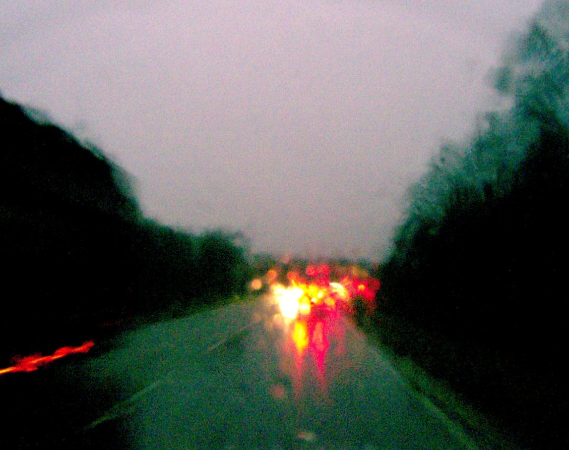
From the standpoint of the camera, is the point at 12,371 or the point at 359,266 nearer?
the point at 12,371

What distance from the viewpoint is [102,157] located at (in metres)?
7.89

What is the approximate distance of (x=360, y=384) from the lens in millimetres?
32524

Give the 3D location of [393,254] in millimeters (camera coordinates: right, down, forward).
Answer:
(7636, 2050, 33548)

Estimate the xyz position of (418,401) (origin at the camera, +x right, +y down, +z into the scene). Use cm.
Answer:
(184, 237, 639)

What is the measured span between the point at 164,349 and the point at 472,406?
7638 millimetres

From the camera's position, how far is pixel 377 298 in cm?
3345

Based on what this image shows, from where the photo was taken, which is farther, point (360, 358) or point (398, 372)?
point (360, 358)

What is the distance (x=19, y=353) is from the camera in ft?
17.9

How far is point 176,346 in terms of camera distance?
12.1 meters

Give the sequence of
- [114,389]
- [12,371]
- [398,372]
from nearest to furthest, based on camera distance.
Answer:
[12,371] < [114,389] < [398,372]

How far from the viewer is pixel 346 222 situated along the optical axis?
1346 inches

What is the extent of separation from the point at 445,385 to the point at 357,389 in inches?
1042

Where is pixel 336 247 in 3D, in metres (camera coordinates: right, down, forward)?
(3.73, 1.63, 34.19)

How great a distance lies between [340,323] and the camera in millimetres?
33615

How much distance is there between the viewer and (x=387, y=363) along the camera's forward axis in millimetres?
9258

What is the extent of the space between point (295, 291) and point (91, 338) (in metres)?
64.2

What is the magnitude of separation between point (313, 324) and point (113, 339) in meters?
18.6

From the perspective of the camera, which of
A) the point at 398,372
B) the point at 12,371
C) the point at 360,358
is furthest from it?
the point at 360,358

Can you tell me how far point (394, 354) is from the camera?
34.3 ft

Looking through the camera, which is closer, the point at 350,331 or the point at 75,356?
the point at 75,356

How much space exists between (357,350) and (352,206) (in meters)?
9.91

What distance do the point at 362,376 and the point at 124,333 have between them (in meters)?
27.0
